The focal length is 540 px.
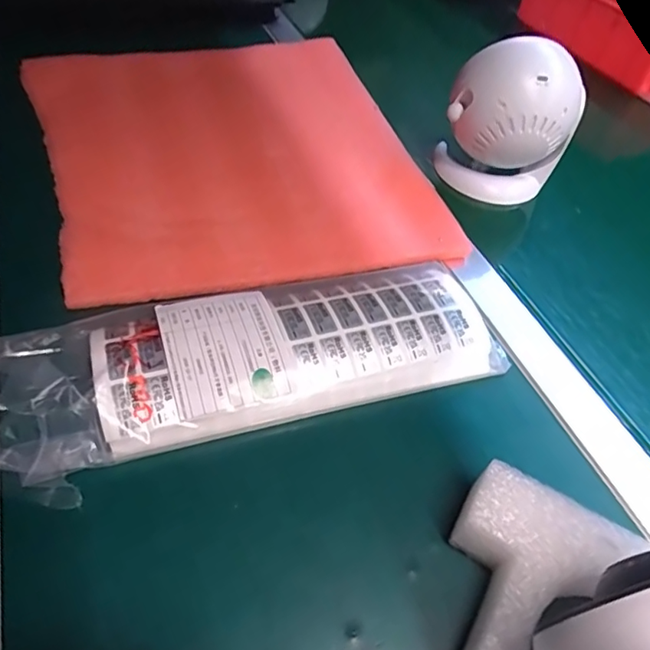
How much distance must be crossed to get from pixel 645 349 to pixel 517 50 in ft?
0.888

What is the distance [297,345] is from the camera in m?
0.359

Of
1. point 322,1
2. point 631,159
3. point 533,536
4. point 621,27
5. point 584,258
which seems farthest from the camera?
point 322,1

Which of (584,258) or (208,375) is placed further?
(584,258)

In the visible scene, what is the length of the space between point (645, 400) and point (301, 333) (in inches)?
9.98

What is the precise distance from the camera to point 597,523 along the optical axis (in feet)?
0.943

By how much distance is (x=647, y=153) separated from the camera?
2.618 ft

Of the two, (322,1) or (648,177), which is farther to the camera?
(322,1)

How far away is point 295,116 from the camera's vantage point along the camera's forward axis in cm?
58.5

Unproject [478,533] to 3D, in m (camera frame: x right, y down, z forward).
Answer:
(0.081, 0.110, 0.283)

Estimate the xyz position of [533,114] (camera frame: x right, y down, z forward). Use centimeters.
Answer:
(18.1, -18.3, 47.0)

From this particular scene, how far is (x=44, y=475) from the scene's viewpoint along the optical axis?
0.305m

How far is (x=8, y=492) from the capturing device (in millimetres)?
303

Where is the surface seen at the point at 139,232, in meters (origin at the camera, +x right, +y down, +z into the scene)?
(-0.150, -0.075, 0.437)

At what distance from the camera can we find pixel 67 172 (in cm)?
49.6

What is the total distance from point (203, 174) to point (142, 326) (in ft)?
0.638

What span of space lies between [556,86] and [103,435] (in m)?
0.451

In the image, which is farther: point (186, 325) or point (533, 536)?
point (186, 325)

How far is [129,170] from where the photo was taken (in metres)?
0.509

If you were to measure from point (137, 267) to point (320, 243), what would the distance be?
0.146 metres

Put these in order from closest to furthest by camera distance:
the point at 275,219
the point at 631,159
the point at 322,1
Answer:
the point at 275,219 → the point at 631,159 → the point at 322,1

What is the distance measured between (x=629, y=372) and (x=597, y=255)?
0.503ft

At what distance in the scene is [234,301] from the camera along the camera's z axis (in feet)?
1.240
